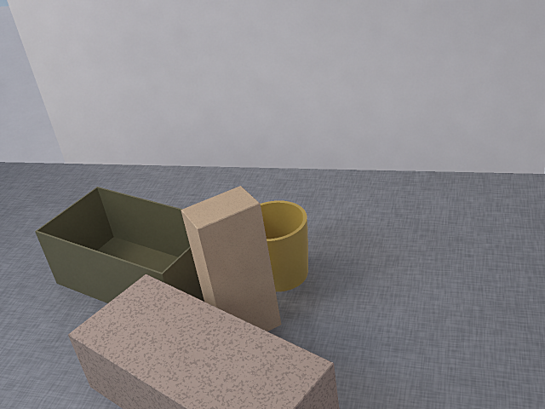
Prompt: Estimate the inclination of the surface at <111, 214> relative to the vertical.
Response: 0°

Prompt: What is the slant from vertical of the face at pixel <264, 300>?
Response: 0°

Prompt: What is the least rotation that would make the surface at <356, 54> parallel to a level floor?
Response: 90°

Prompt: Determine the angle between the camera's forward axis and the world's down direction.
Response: 57°

